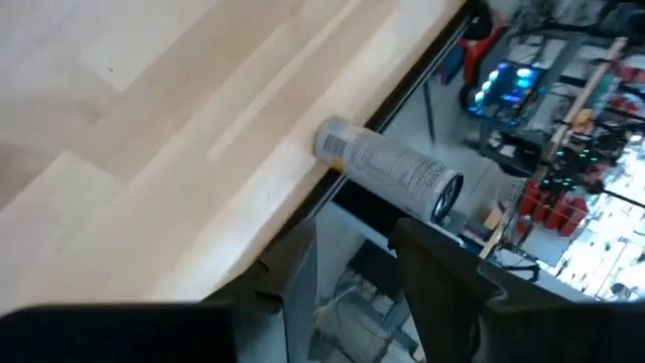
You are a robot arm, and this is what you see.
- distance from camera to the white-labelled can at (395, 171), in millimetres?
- 311 mm
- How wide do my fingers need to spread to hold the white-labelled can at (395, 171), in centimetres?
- 5.4 cm
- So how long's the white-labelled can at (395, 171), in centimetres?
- 16.0 cm
